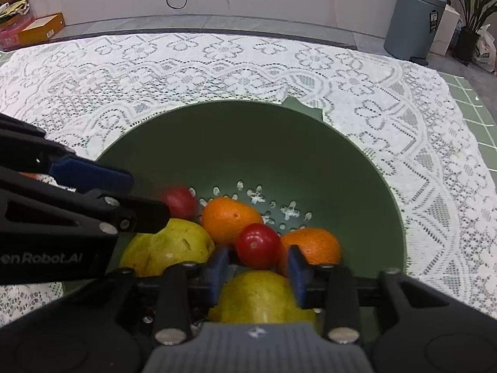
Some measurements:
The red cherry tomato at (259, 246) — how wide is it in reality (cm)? 2.9 centimeters
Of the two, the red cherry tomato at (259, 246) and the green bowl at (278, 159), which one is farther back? the green bowl
